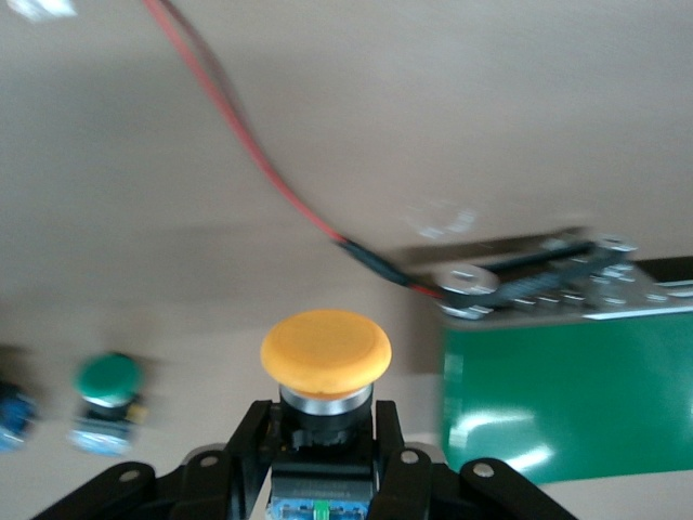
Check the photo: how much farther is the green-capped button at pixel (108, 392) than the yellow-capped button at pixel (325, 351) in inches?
6.3 inches
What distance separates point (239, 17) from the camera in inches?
8.3 inches
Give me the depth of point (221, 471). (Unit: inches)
4.4 inches
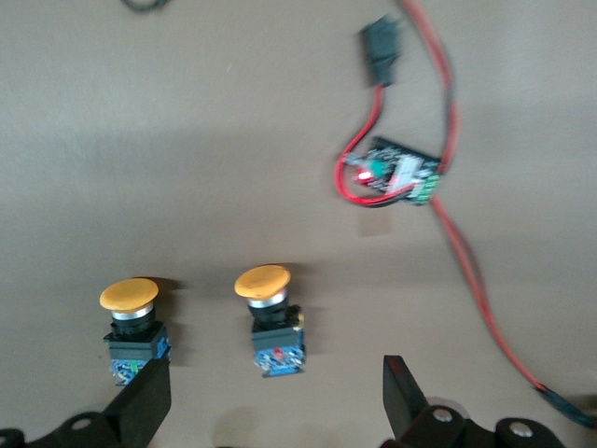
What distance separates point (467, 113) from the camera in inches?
9.5 inches
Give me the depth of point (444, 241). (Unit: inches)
10.5 inches
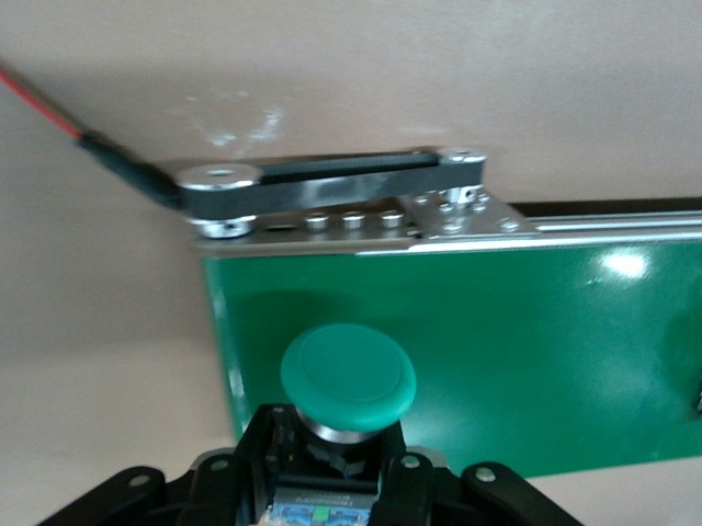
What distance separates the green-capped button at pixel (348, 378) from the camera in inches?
5.1 inches
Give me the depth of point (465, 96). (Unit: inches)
8.2 inches
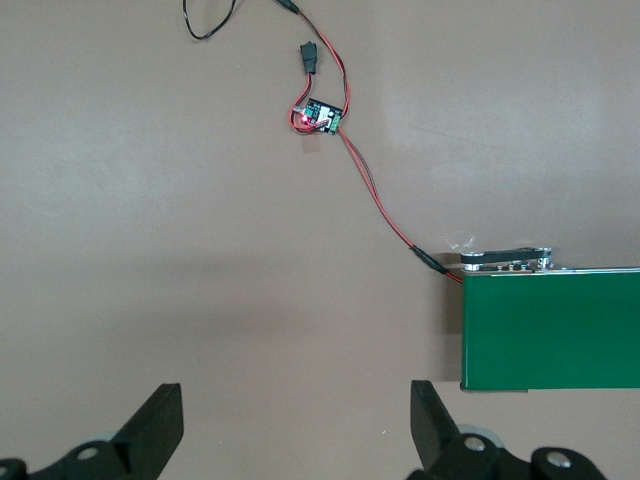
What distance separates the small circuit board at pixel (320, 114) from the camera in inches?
20.4 inches
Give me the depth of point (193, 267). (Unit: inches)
22.1 inches
